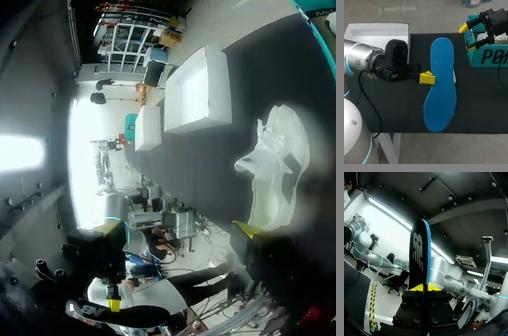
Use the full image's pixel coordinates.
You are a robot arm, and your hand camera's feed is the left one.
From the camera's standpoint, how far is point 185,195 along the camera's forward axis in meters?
0.778

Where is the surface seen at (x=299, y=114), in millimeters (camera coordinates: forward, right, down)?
(219, 296, -127)

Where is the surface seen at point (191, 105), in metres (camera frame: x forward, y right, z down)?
(0.663, 0.109, -0.299)

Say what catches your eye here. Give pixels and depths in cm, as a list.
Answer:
- white shoe (279, 168): 21.6 cm

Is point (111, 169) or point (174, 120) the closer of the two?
point (174, 120)

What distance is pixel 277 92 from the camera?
26.5 cm

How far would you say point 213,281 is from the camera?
1.570 m

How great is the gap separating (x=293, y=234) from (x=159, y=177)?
1.012 m

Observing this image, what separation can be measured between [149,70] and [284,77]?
1.484m

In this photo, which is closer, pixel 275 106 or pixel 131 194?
pixel 275 106

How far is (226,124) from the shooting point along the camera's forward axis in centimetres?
46.3

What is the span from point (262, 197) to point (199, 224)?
1.894m

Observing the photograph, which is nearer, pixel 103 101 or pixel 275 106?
pixel 275 106

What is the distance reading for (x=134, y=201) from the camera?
3976 millimetres

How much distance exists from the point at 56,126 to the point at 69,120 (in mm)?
532

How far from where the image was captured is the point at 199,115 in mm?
605

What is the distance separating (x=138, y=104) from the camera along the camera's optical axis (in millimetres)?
4288

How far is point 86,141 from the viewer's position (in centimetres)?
386.0
